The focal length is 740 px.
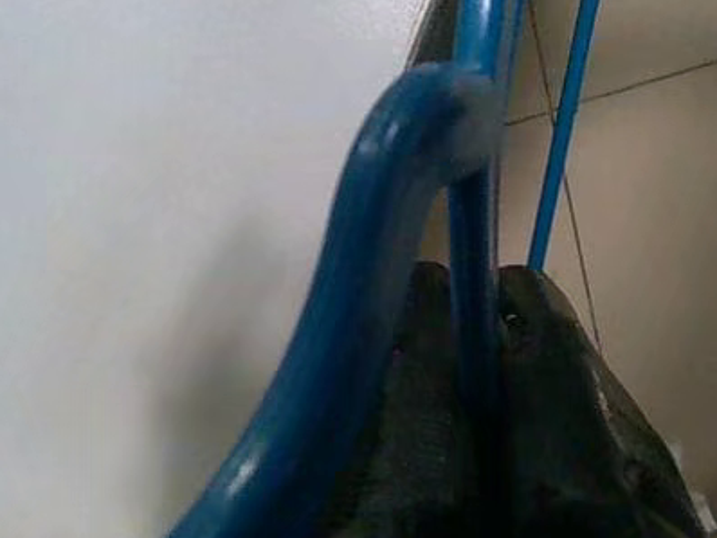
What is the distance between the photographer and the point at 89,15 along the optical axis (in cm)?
15.0

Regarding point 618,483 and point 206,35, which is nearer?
point 618,483

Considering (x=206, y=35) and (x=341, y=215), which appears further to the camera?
(x=206, y=35)

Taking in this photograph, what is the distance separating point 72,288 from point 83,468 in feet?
0.110

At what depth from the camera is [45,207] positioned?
0.150 meters

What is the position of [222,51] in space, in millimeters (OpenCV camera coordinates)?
(-25, -40, 135)

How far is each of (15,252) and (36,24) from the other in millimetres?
49

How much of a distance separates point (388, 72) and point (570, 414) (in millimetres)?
75

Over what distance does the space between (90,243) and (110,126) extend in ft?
0.076

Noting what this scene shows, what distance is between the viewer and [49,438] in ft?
0.460

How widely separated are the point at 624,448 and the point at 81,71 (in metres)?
0.130

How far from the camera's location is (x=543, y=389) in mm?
66

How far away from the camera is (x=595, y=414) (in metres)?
0.063

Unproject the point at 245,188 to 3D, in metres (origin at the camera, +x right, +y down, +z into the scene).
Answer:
(-0.020, -0.014, 0.130)

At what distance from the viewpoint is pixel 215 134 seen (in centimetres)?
13.4

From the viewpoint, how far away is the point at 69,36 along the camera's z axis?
152 millimetres

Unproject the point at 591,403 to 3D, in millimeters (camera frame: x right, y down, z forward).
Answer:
(21, 12, 64)

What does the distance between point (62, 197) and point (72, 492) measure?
5.6 centimetres

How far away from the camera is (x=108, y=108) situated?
0.479ft

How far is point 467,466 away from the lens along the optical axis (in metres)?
0.063

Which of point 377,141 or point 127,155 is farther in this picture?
point 127,155
